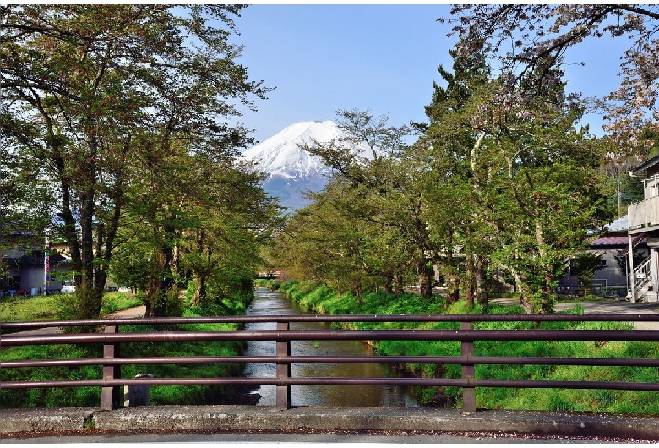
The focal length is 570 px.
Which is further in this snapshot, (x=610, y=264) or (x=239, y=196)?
(x=610, y=264)

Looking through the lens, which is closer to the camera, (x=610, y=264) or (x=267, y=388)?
(x=267, y=388)

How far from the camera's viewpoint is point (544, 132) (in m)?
18.5

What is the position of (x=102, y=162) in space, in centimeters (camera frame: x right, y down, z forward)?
(-531, -143, 1334)

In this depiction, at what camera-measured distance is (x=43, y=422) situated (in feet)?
18.7

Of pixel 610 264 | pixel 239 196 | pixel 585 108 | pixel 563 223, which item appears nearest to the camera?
pixel 585 108

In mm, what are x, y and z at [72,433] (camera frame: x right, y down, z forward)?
(-2525, 2053, 5598)

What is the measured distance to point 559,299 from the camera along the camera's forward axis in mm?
28422

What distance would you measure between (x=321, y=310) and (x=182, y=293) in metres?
13.8

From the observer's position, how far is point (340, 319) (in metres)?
6.14

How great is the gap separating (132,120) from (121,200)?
402 cm

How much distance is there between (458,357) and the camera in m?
5.65

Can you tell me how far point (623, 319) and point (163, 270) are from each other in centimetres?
1640

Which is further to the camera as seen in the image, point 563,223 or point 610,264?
point 610,264

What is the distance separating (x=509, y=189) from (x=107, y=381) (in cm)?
1486

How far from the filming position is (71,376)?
41.7ft

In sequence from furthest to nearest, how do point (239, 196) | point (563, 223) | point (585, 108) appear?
point (239, 196), point (563, 223), point (585, 108)

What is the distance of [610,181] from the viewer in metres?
21.4

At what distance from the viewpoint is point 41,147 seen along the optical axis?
42.4 ft

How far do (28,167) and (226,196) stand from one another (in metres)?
7.83

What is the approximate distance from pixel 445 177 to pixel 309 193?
22.1 m

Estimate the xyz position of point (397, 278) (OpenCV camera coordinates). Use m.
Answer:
(3.84, 3.07, 32.16)

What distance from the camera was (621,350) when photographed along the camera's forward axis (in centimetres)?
1373
